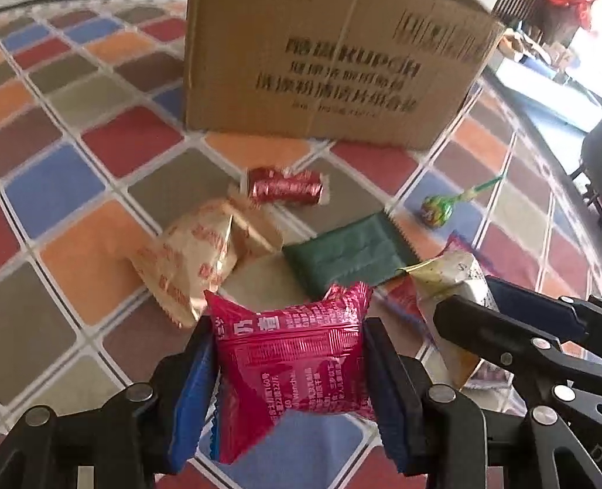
- Give me the range from the camera to the spot at (351, 166). I need it in millimetres. Answer in a sentence.
- It's roughly 291 mm from the lens.
- The spot at (493, 123) and the spot at (25, 163): which of them is farther from the lens? Tell me briefly.
- Farther: the spot at (493, 123)
- what is distance of the spot at (36, 456) to the camera
I need it in millimetres. Tell me briefly.
- Depth: 51 mm.
- Estimate depth: the spot at (500, 52). I need it in millimetres. Tell me briefly.
- Approximately 1812 mm.
